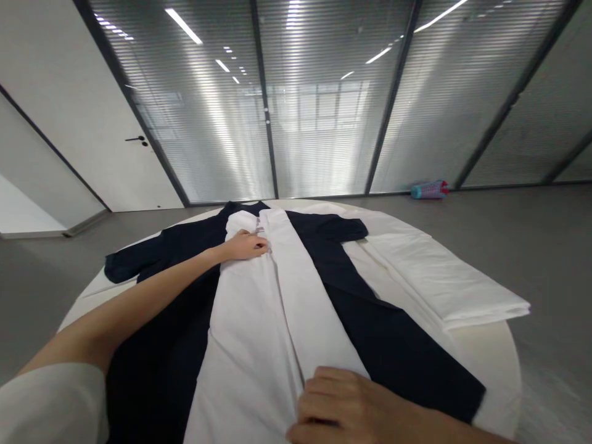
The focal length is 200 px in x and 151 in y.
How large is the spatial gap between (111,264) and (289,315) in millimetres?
472

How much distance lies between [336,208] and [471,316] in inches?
17.29

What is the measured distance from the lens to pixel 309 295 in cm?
34.1

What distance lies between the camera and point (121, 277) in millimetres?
411

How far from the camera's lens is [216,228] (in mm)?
575

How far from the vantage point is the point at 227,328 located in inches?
11.19

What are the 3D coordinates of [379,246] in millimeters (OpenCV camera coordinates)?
(180, 70, 437)

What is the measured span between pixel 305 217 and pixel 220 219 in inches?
10.61

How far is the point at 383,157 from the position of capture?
7.306ft

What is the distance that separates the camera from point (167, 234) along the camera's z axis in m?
0.543

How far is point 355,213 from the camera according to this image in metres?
0.630

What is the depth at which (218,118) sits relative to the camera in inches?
122.07

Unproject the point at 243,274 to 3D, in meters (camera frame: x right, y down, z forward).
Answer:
(-0.104, 0.139, 0.384)

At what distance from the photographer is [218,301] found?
0.326 meters

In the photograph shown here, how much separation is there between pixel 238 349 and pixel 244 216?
40.0 centimetres

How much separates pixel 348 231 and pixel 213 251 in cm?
34.2

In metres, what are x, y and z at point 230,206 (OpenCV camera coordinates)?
(-0.232, -0.071, 0.673)
